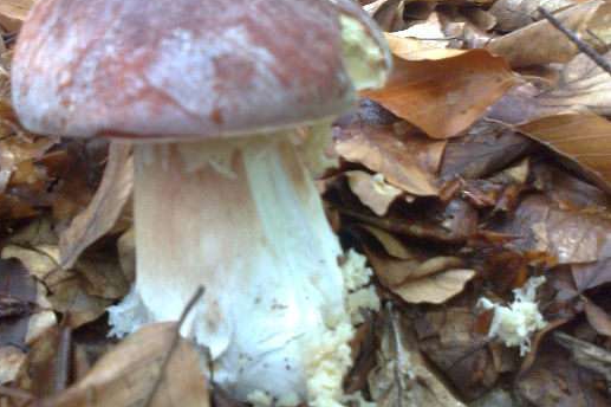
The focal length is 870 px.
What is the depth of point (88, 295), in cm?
31.7
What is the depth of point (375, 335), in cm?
30.4
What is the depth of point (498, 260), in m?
0.32
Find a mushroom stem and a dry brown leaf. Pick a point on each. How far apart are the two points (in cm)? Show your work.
Mushroom stem: pixel (238, 256), depth ≈ 26.9 cm
Dry brown leaf: pixel (442, 86), depth ≈ 35.3 cm
Gap across the image ≈ 10.2 cm
Depth gap = 35.3 − 26.9 = 8.4 cm
Distance = √(gap across the image² + depth gap²) = √(10.2² + 8.4²) = 13.2 cm
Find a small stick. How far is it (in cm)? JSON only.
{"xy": [170, 350], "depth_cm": 25.1}
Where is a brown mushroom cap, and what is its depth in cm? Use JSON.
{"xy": [183, 39], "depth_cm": 22.6}
